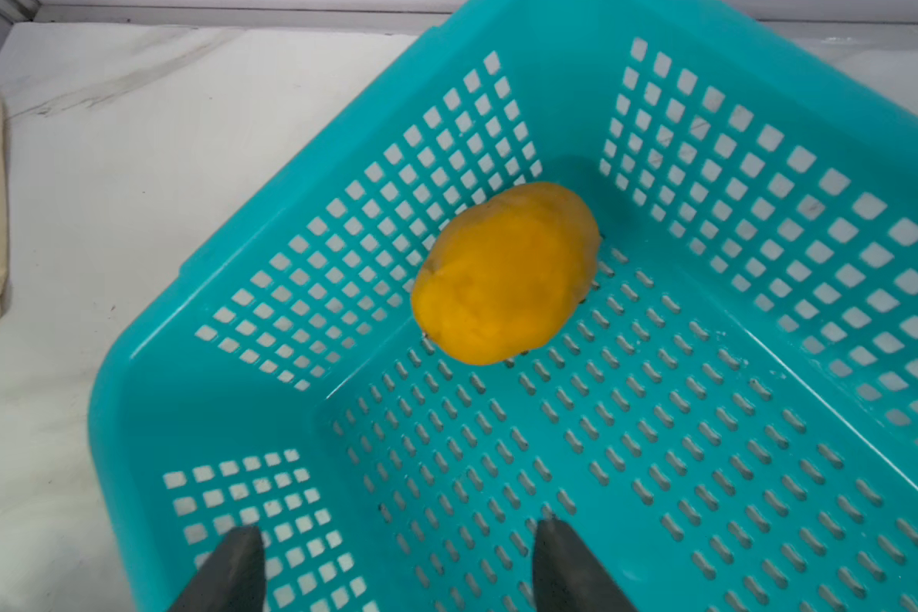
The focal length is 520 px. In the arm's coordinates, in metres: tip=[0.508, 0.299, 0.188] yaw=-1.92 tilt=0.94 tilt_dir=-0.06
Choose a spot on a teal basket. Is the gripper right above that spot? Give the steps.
Teal basket: pixel (825, 426)
Where the gripper would land: (518, 516)
Error right in the image ≈ 0.122 m
Error up in the image ≈ 0.030 m
Image right, in the arm's axes = (cos(yaw), sin(yaw)) = (cos(-1.92), sin(-1.92)) = (-0.342, -0.940)
Image up, in the arm's axes = (-sin(yaw), cos(yaw)) = (0.940, -0.342)
Move = error right × image right + error up × image up = 0.122 × (-0.342, -0.940) + 0.030 × (0.940, -0.342) = (-0.014, -0.125) m
Goal = tip + move = (0.508, 0.299) + (-0.014, -0.125) = (0.494, 0.174) m
Distance to move = √((-0.014)² + (-0.125)²) = 0.126 m
Lined up (within 0.02 m)? 0.126 ≥ 0.02, so no
